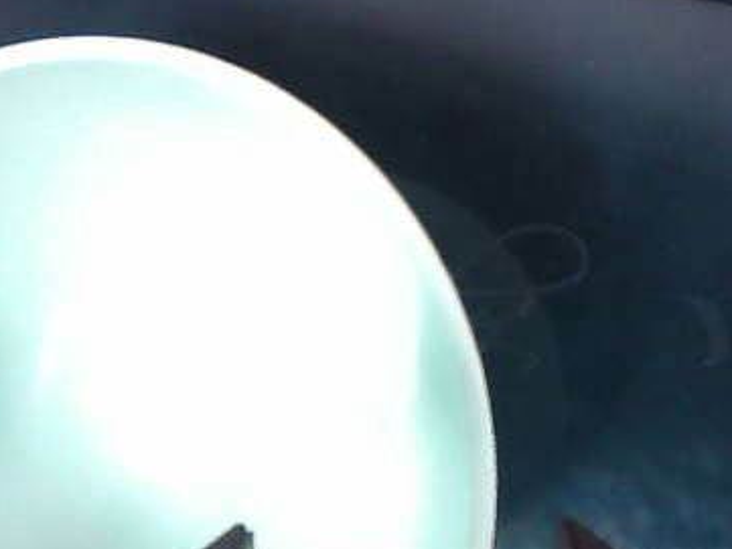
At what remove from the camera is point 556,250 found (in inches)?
6.52

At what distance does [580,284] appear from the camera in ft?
0.54

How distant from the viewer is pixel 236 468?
0.570ft

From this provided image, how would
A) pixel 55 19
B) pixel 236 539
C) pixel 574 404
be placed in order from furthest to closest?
pixel 55 19 > pixel 574 404 > pixel 236 539

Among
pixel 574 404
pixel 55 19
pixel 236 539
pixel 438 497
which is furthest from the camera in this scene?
pixel 55 19

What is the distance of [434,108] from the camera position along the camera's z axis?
173 millimetres

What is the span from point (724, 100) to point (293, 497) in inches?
4.16

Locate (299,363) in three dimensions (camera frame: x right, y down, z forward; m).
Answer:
(-0.013, 0.017, 0.171)

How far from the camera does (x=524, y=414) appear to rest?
0.541 ft

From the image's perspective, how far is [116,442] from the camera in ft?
0.59

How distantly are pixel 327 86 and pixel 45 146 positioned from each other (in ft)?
0.18

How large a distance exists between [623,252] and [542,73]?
0.04 meters

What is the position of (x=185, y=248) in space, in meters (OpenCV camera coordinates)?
(-0.034, -0.005, 0.174)

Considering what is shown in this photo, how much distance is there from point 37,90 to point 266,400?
6.7 centimetres

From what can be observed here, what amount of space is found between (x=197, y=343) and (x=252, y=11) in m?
0.07

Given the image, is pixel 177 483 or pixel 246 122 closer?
pixel 246 122

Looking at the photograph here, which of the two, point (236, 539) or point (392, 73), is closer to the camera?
point (236, 539)

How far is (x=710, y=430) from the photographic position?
0.514 feet

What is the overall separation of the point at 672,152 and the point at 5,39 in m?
0.14

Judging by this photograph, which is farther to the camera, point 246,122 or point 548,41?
point 548,41

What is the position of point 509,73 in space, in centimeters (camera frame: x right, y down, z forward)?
(2.6, -3.7, 17.0)

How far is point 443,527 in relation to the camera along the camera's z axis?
13.1cm

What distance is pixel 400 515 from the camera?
0.15 meters
